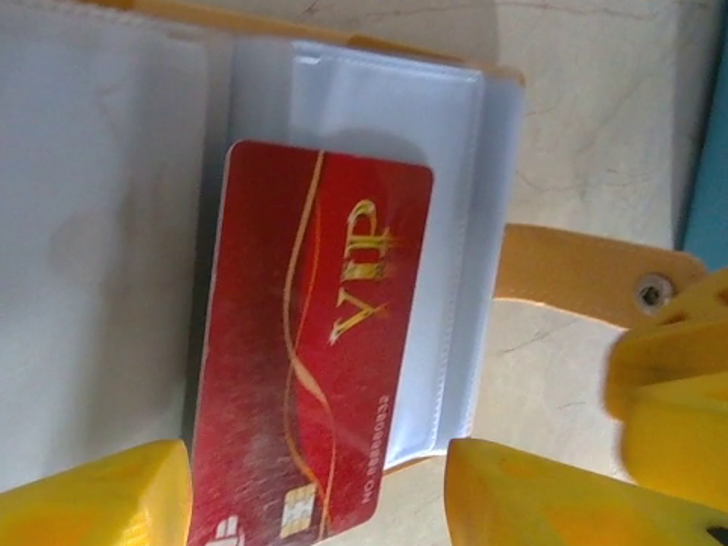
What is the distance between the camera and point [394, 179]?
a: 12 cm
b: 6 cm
a
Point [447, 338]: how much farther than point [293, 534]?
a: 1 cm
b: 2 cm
b
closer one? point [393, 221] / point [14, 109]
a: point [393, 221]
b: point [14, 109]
b
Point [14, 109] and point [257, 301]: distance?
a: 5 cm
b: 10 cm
a
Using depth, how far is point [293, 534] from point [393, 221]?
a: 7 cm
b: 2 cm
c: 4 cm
a
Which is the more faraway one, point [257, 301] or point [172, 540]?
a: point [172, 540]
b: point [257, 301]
b
